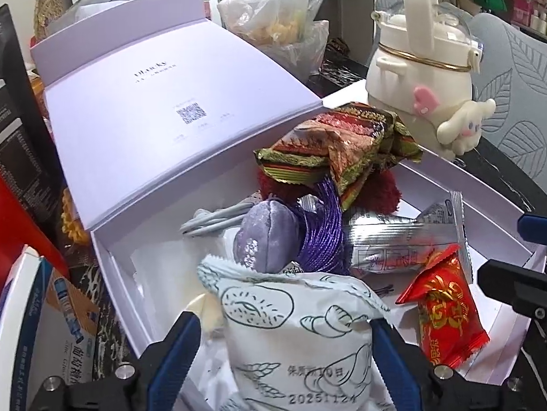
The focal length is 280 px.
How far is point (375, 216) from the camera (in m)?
0.149
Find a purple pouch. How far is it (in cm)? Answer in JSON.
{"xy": [266, 243], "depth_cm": 13.1}
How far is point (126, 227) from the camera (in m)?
0.166
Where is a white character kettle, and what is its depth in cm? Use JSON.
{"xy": [425, 57], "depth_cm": 14.1}
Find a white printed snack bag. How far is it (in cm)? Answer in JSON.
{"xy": [299, 334], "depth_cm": 9.2}
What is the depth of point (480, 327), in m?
0.121
